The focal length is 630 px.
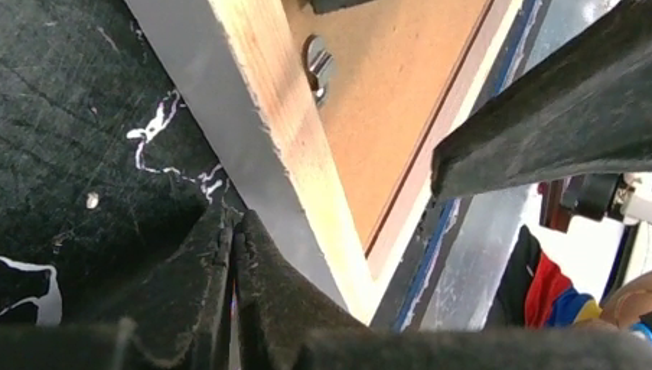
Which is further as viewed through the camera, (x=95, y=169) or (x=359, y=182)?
(x=359, y=182)

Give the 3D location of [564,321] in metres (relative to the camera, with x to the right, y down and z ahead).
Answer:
(0.419, 0.240, 1.191)

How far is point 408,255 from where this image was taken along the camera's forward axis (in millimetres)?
357

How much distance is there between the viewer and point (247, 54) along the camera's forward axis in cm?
10.3

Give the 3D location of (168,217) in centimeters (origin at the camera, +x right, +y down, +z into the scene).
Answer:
(-3.4, 0.7, 13.2)

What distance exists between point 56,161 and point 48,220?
11mm

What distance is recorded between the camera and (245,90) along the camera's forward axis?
0.108 meters

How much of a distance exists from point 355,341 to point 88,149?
0.267 ft

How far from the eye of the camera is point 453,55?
0.853 feet

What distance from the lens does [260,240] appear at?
0.121 m

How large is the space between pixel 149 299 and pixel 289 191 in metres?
0.057

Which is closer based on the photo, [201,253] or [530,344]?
[530,344]

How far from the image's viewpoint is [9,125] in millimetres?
87

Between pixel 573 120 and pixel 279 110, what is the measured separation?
5.0 cm

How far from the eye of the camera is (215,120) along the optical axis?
0.408ft

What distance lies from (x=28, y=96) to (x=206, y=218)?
52mm

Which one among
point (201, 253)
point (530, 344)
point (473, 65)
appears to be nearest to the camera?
point (530, 344)

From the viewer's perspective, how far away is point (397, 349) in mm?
35

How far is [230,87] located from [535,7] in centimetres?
38.3

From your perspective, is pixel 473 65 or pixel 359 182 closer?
pixel 359 182

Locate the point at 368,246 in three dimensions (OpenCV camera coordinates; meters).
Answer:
(0.014, 0.022, 0.231)

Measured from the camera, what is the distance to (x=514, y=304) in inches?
44.87

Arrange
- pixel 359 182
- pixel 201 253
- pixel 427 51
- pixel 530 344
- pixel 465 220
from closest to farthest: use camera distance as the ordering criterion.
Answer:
pixel 530 344, pixel 201 253, pixel 359 182, pixel 427 51, pixel 465 220
